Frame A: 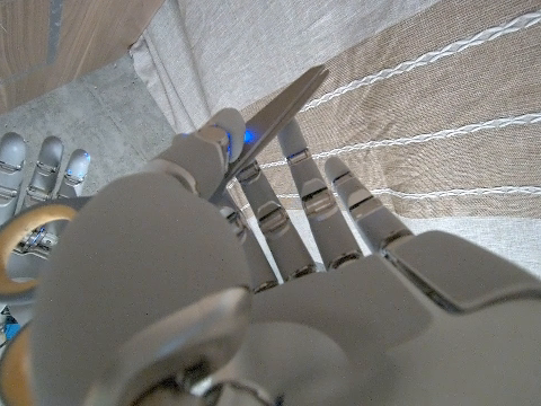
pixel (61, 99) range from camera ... 695 mm
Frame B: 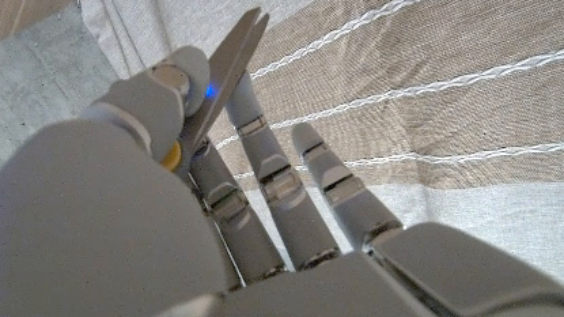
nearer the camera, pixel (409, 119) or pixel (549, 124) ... Pixel (549, 124)
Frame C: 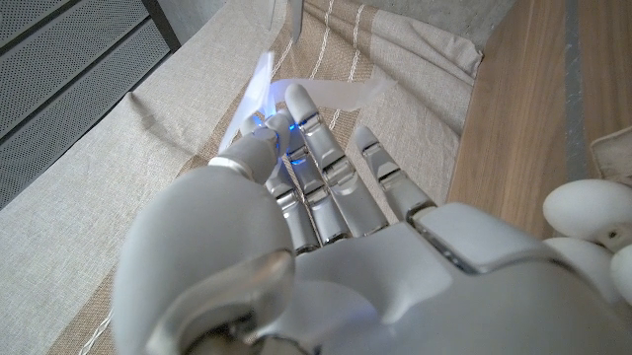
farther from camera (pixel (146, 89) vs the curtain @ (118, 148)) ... Pixel (146, 89)
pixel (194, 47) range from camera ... 660 mm
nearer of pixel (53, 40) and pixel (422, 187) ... Pixel (422, 187)
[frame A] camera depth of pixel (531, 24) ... 272 mm
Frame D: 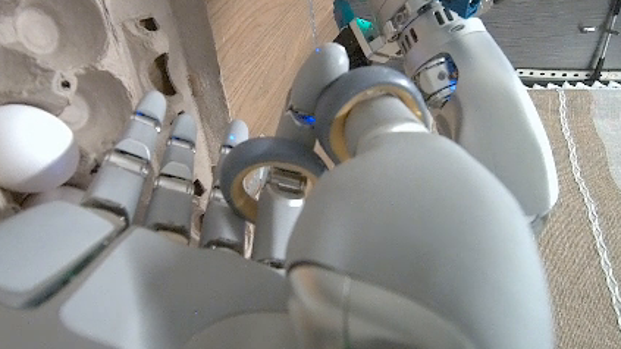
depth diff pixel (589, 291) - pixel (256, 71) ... 101 mm
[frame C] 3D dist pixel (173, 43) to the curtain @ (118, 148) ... 1177 mm
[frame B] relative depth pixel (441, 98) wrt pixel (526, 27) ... 79 mm
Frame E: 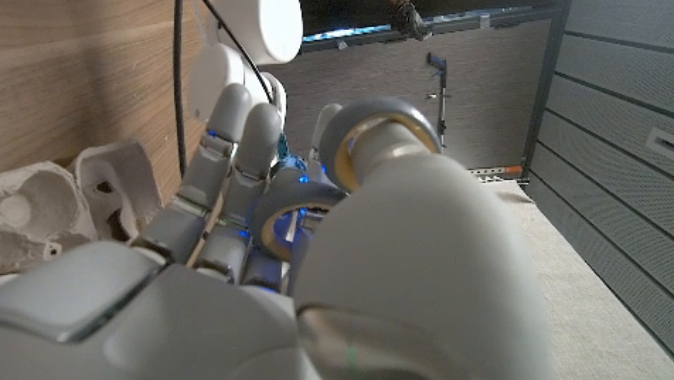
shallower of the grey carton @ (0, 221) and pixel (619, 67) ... The grey carton @ (0, 221)
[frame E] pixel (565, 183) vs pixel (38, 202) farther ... Pixel (565, 183)
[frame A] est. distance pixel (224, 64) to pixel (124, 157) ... 446 mm
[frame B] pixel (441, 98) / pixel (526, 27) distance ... 102 mm
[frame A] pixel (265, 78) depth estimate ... 544 mm
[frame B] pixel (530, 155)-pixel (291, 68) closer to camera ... Pixel (530, 155)
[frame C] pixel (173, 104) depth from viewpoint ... 573 mm
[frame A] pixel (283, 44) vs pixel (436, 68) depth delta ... 129 mm
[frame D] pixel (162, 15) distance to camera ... 272 mm
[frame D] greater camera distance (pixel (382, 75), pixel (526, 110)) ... Pixel (526, 110)
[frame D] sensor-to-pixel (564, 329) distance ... 514 mm
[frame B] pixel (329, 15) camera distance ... 477 mm
